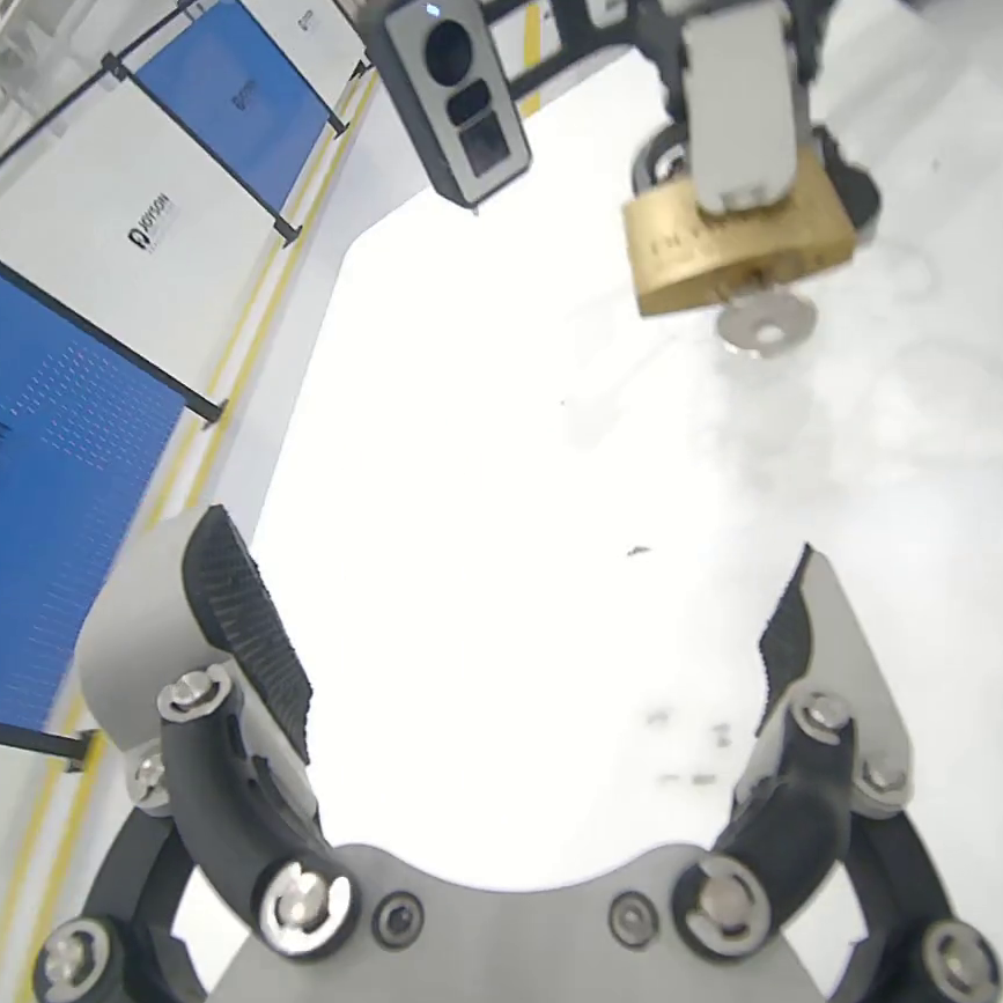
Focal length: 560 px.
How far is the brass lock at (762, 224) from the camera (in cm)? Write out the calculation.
Actual span ≈ 4.5 cm
Endpoints: (628, 255), (842, 206)
Span in the image = sqrt((842 - 628)^2 + (255 - 206)^2) = 220 px
Distance = focal length * actual span / span in the image = 560 * 4.5 / 220 = 11.5 cm
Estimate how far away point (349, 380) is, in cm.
52.3
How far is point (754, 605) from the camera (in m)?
0.224
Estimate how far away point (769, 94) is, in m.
0.110
